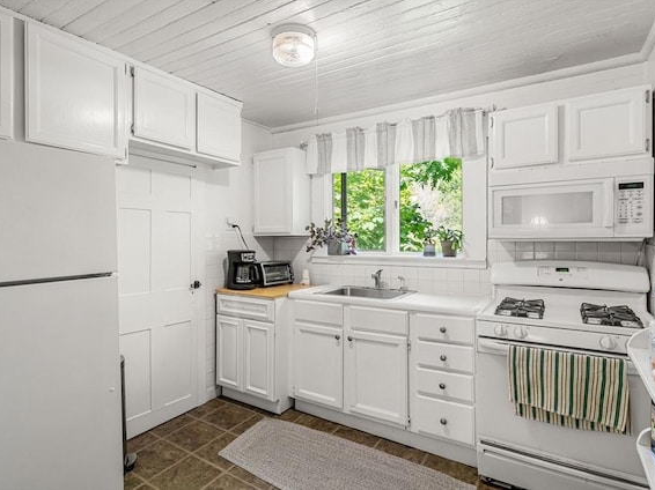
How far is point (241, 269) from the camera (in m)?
3.279
